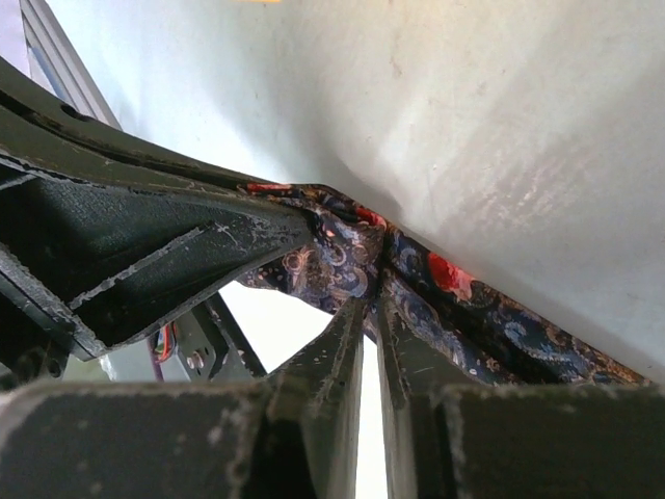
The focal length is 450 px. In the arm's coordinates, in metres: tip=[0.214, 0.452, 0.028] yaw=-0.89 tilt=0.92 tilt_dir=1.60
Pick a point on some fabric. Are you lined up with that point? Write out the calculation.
Fabric: at (362, 260)
Spot straight below the gripper: (392, 292)
Offset right in the image ≈ -0.010 m
Offset up in the image ≈ 0.012 m
Image right, in the arm's axes = (cos(yaw), sin(yaw)) = (cos(-0.89), sin(-0.89)) = (0.629, -0.777)
Image up, in the arm's axes = (-sin(yaw), cos(yaw)) = (0.777, 0.629)
Move = offset right · image right + offset up · image up = -0.010 · (0.629, -0.777) + 0.012 · (0.777, 0.629) = (0.003, 0.015) m
New position = tip + move = (0.214, 0.452) + (0.003, 0.015) = (0.217, 0.467) m
Distance to move = √(0.003² + 0.015²) = 0.015 m
Lined up (within 0.02 m)? 0.015 < 0.02, so yes
